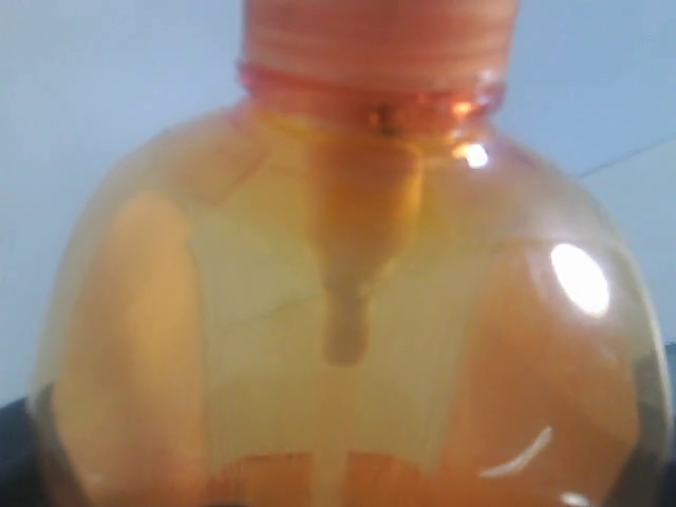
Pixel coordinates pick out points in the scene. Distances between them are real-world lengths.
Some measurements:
need distance the spot at pixel <667, 114> to the spot at pixel <671, 282>
18.7 cm
Camera-wise, the spot at pixel <671, 282> or the spot at pixel <667, 114>, which is closer?
the spot at pixel <671, 282>
depth from camera for the spot at pixel <674, 56>
50.0 cm
